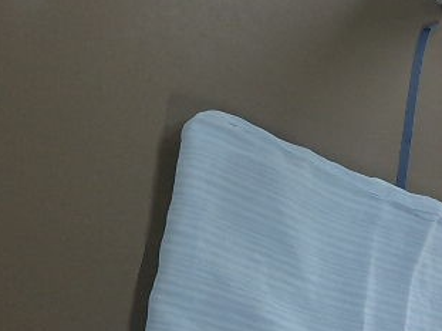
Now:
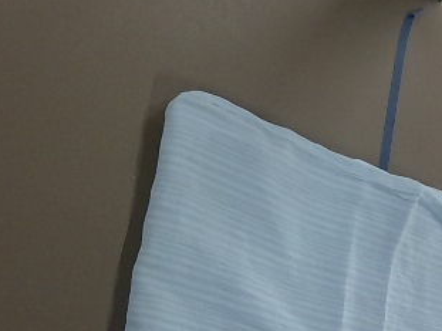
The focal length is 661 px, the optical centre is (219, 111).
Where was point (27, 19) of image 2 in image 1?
[41, 38]
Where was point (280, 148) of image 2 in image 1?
[297, 167]
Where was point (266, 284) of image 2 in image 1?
[285, 309]
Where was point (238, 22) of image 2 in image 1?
[253, 38]
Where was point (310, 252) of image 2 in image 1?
[328, 274]
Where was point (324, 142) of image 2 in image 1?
[342, 161]
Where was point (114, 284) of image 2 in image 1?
[131, 313]
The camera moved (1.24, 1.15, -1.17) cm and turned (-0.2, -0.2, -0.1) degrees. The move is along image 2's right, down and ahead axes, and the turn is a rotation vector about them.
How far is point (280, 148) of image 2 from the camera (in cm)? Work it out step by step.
Match in image 1: (297, 167)
Lens distortion: small
With the camera's turn undone = (297, 167) rotated by (0.2, 0.2, 0.1) degrees = (299, 165)
Parallax in x = 299 − 280 = 19 px
Pixels from centre = 299 − 219 = 80 px
Depth = (focal length × move right − pixels from centre × move ahead) ÷ parallax = (661 × 1.24 − 80 × (-1.17)) ÷ 19 = (819.64 − (-93.6)) ÷ 19 = 913.24 ÷ 19 = 48.1 cm
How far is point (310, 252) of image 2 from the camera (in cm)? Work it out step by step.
Match in image 1: (328, 274)
Lens distortion: small
With the camera's turn undone = (328, 274) rotated by (0.2, 0.2, 0.1) degrees = (330, 272)
Parallax in x = 330 − 310 = 20 px
Pixels from centre = 330 − 219 = 111 px
Depth = (focal length × move right − pixels from centre × move ahead) ÷ parallax = (661 × 1.24 − 111 × (-1.17)) ÷ 20 = (819.64 − (-129.87)) ÷ 20 = 949.51 ÷ 20 = 47.5 cm
